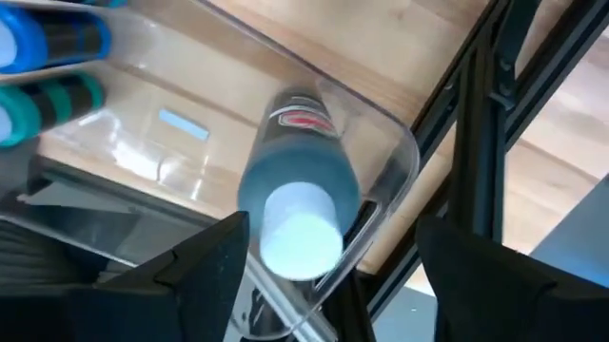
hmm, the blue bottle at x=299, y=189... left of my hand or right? Left
